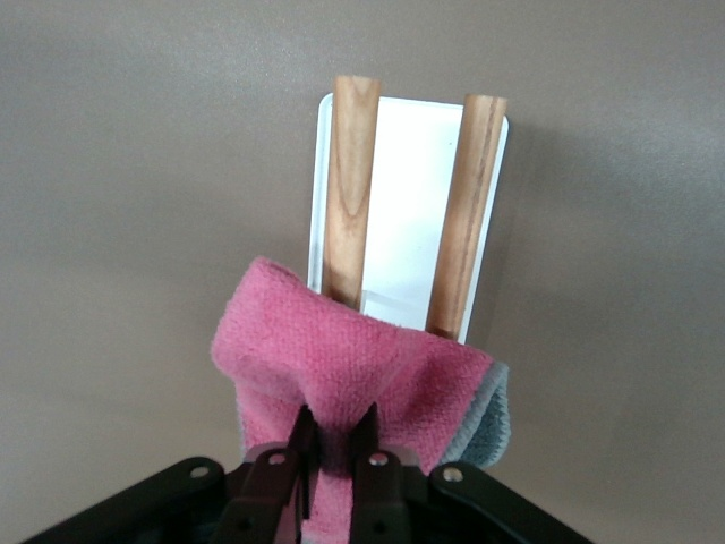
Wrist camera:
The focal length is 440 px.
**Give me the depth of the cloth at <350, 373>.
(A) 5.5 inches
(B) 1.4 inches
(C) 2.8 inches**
A

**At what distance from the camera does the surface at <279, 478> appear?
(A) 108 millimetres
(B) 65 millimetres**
A

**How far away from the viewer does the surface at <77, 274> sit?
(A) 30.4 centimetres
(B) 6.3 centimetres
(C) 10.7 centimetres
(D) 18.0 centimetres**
A

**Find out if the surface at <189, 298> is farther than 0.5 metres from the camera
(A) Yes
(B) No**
B

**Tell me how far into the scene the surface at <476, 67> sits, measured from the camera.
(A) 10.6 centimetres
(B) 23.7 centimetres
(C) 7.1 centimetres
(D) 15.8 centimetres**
B

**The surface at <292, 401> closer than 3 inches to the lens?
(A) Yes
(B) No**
B

